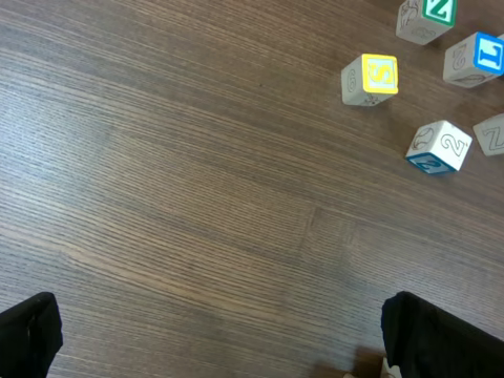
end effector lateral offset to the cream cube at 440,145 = 16 cm to the right
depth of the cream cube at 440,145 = 26 cm
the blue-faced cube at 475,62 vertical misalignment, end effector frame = 4 cm up
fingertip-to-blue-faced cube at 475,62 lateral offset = 20 cm to the right
